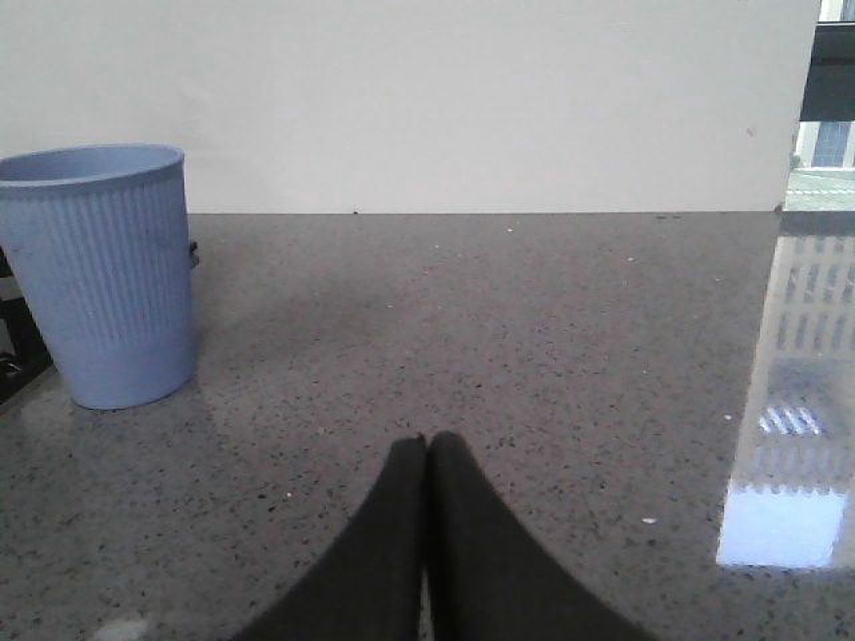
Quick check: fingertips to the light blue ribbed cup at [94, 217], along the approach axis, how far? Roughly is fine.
15 cm
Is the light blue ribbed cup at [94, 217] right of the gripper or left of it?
left
